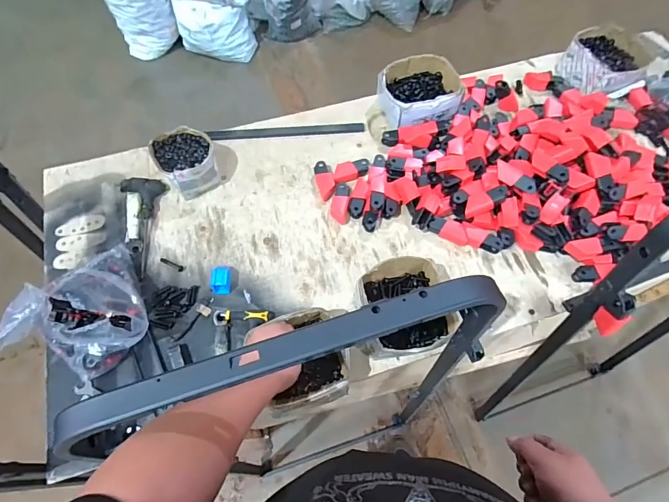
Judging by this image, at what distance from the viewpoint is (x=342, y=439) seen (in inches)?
50.14

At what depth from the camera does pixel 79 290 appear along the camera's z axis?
62.4 centimetres

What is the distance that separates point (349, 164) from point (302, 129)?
159 mm

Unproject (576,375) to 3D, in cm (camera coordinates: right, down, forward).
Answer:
(84.0, 43.3, 136.8)

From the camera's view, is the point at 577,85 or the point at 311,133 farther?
the point at 577,85

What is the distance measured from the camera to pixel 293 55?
2.280 m

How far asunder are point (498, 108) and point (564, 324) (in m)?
0.529

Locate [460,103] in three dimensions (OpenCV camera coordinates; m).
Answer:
(0.292, -0.341, 0.911)

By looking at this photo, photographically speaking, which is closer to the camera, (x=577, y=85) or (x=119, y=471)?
(x=119, y=471)

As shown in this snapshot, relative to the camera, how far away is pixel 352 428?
50.53 inches

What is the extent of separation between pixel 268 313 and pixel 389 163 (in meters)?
0.413

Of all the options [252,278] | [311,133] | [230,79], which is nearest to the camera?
[252,278]

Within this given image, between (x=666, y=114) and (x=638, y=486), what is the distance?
115.4 cm

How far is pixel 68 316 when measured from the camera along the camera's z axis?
65.3 centimetres

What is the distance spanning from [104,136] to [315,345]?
1.883 meters

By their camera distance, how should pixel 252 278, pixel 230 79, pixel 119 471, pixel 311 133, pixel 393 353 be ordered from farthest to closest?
pixel 230 79
pixel 311 133
pixel 252 278
pixel 393 353
pixel 119 471

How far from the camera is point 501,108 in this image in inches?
37.02

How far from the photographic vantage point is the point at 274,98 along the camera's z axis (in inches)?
82.48

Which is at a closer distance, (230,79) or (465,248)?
(465,248)

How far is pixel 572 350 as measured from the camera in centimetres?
145.6

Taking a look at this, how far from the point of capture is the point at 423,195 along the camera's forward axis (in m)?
0.774

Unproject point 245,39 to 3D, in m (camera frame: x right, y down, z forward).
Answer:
(-0.490, -1.167, 2.169)

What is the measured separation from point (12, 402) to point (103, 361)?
39.81 inches
